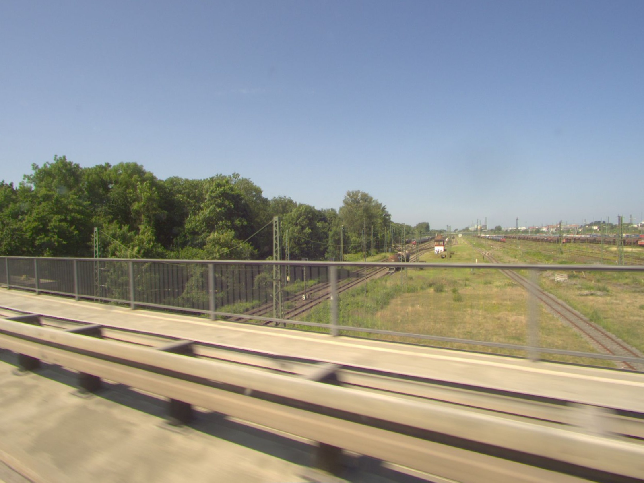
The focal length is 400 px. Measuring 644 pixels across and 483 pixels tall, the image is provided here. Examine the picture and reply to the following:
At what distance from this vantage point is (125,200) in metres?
69.5

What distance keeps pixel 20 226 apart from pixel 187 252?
27301 millimetres

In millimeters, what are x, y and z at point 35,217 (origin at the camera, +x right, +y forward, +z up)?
(-35532, 47657, 2782)

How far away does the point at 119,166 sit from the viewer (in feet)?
237

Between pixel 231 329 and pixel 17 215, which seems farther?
pixel 17 215

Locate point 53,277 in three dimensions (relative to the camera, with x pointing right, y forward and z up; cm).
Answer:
(-691, 990, -90)

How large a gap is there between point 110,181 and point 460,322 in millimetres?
69000

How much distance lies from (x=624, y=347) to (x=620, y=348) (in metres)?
0.35

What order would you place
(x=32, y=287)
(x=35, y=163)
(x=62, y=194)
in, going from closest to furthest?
(x=32, y=287), (x=62, y=194), (x=35, y=163)

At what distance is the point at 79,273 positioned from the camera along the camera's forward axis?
9.09 m

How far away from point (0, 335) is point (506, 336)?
130ft

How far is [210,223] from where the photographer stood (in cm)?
7680

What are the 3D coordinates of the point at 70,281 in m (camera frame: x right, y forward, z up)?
(-6.13, 9.39, -0.93)

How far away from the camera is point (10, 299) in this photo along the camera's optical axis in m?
9.81

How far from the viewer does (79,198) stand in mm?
67750

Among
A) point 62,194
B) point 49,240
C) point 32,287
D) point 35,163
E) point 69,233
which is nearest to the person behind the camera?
point 32,287

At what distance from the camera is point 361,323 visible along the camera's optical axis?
4097cm

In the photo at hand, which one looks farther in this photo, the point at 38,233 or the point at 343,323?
the point at 38,233

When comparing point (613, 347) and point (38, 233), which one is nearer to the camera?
point (613, 347)

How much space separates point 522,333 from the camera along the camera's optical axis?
38115mm

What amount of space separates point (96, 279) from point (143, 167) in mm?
74122

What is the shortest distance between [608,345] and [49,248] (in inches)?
2357

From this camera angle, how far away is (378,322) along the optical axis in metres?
43.2
